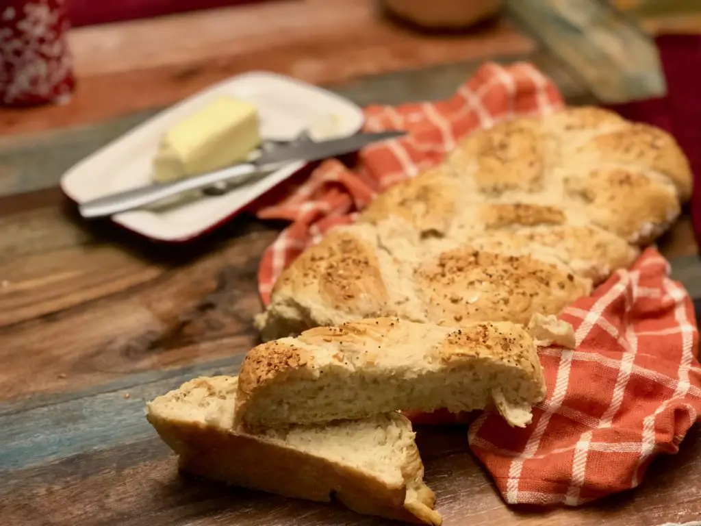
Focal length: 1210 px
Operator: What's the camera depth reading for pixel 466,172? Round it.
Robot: 70 centimeters.
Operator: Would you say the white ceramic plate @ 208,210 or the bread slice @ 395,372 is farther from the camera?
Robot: The white ceramic plate.
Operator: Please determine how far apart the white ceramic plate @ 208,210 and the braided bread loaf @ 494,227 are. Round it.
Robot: 17 centimeters.
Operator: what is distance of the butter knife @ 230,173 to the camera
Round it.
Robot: 72 centimeters.
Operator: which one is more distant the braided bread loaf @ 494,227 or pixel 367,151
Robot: Pixel 367,151.
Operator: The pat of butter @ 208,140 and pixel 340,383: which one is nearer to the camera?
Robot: Pixel 340,383.
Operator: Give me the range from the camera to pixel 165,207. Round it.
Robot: 71 centimeters.
